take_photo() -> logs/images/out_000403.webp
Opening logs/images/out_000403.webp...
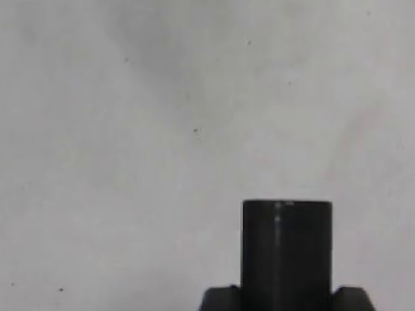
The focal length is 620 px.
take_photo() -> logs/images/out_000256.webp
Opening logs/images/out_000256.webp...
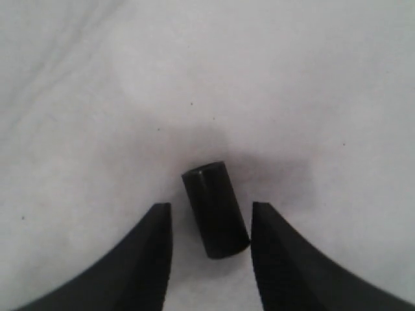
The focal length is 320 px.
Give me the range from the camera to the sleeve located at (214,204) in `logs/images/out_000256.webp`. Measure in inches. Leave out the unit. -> 4.6
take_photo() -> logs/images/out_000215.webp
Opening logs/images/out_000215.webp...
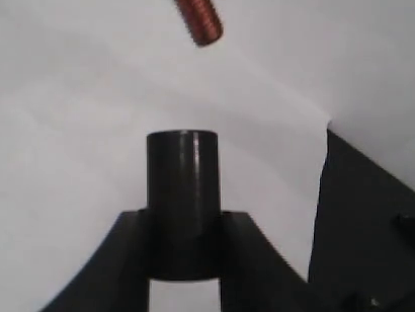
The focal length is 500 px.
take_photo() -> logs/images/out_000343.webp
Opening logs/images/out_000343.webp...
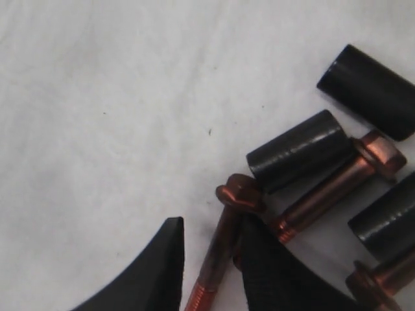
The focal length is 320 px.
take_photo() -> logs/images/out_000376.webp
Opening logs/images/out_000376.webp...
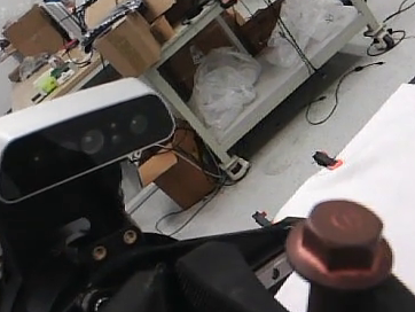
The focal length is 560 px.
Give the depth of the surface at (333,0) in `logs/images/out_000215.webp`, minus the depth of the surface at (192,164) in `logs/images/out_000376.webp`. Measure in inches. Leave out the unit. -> -77.1
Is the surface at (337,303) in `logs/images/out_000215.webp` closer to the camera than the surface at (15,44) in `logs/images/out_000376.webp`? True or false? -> true
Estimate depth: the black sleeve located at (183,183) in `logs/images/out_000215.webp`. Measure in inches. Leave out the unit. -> 4.6
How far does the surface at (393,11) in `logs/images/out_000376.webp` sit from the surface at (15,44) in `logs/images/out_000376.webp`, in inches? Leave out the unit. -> 92.2
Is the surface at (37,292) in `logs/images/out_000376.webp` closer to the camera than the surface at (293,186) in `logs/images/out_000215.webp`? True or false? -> true
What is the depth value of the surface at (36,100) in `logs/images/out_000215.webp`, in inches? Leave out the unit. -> 17.9
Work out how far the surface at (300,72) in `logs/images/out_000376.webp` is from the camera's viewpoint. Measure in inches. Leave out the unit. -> 104.7
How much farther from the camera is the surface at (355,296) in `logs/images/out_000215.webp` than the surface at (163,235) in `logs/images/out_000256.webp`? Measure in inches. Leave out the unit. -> 16.6
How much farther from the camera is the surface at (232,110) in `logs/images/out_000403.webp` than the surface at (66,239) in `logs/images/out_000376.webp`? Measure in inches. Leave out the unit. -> 5.0
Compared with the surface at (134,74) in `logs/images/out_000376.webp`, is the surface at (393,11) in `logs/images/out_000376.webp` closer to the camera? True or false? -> false
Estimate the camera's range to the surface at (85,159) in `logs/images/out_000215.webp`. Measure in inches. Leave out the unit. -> 17.5
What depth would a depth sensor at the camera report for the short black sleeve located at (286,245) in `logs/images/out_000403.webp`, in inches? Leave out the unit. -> 4.4
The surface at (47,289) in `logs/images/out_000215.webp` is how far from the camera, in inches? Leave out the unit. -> 13.9
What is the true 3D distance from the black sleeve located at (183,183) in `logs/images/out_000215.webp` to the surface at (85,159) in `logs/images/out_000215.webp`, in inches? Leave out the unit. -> 13.6
